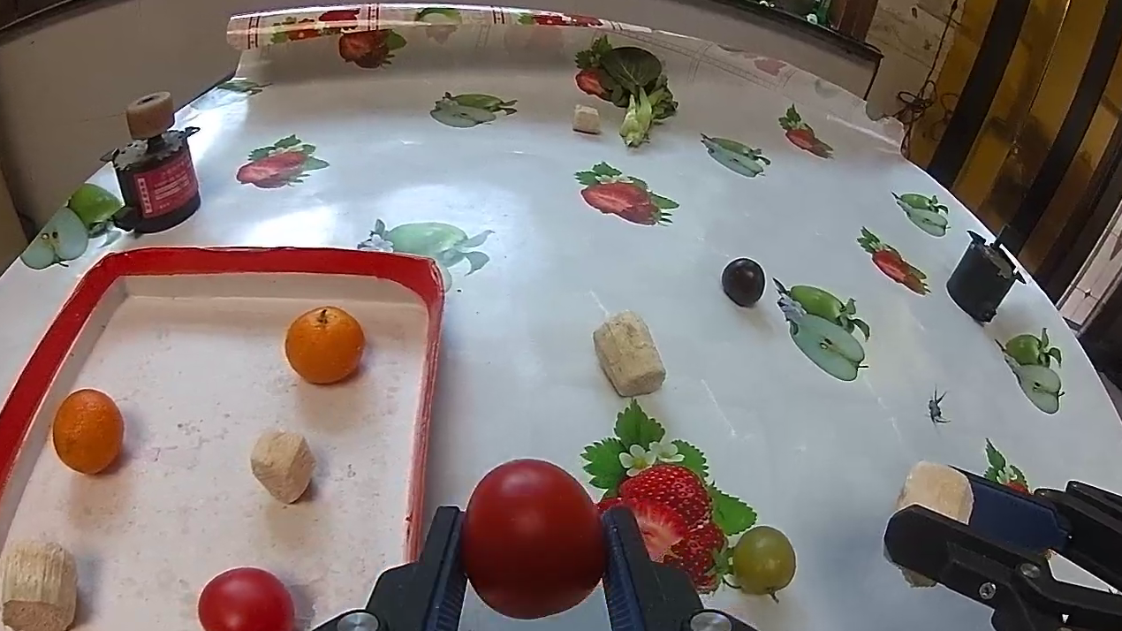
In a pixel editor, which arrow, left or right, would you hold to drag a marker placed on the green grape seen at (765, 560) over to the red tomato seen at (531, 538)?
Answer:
left
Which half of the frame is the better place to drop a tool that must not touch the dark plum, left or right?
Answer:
left
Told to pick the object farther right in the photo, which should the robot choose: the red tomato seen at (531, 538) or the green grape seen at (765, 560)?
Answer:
the green grape
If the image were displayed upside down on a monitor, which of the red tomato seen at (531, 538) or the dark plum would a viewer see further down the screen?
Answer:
the dark plum
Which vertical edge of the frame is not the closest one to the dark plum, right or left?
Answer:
left
